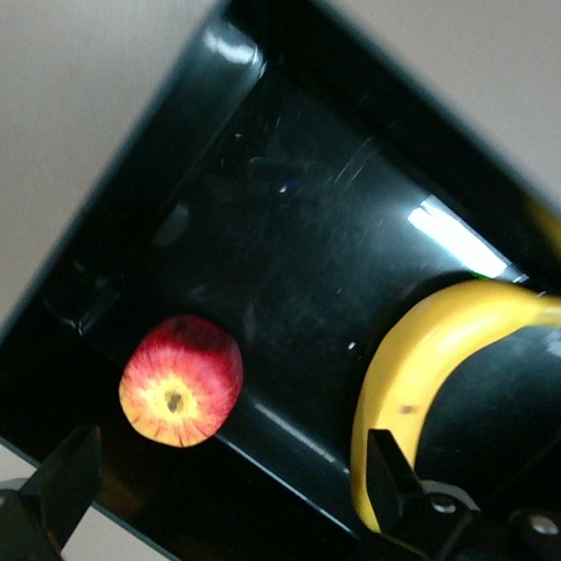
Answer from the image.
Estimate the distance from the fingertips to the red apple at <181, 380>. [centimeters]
About 8.1 cm.
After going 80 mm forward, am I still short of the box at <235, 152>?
yes
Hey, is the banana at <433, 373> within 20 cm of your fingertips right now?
yes
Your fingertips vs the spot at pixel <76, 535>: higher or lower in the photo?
Higher.
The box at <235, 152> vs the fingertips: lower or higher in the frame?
Higher.
